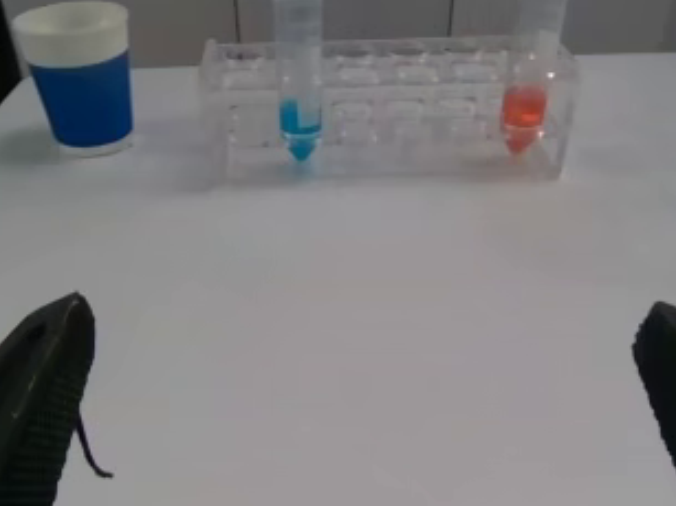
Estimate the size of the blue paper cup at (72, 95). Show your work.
Physical size: about 10.7 cm
Opposite edges: (68, 2), (76, 152)
Size in the image = sqrt((76 - 68)^2 + (152 - 2)^2) = 150 px
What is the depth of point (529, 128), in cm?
46.3
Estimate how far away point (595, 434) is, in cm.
30.2
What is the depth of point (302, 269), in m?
0.405
